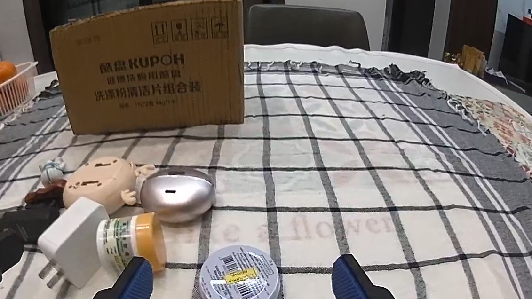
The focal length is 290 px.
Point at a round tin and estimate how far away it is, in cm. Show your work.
Pixel: (241, 280)
Edges: (199, 282), (280, 282)
Size in the image = 280 − 199 = 81 px
Real size ≈ 4.8 cm
Depth = focal length × real size / size in the image = 290 × 4.8 / 81 = 17.2 cm
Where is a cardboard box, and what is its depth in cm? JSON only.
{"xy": [160, 66], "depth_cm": 29.2}
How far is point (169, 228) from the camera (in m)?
0.225
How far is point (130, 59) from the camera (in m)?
0.284
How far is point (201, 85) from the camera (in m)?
0.308
